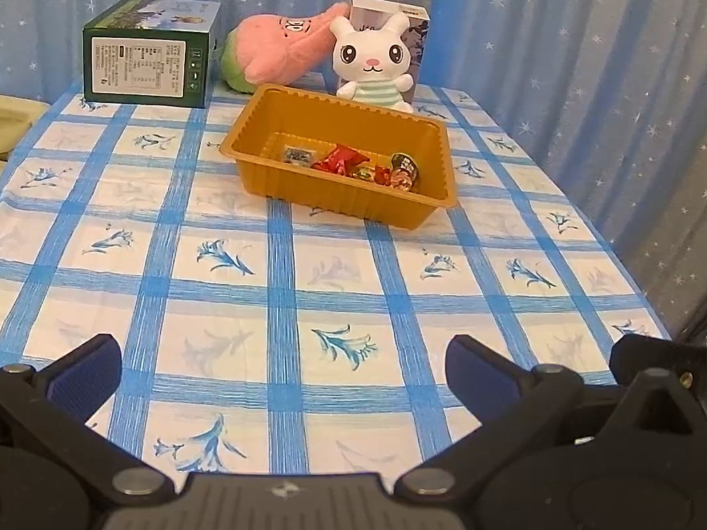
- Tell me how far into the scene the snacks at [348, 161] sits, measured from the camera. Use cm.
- 63.9 centimeters
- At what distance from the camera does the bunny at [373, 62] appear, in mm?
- 735 millimeters
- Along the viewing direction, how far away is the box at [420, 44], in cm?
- 79.1 centimeters
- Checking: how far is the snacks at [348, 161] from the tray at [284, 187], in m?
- 0.109 meters
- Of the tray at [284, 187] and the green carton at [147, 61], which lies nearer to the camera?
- The tray
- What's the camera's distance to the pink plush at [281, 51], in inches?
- 31.2 inches
